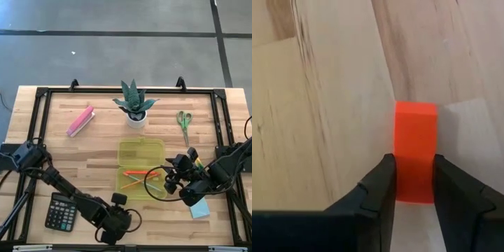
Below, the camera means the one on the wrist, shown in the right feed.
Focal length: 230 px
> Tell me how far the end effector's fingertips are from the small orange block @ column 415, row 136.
~19 millimetres
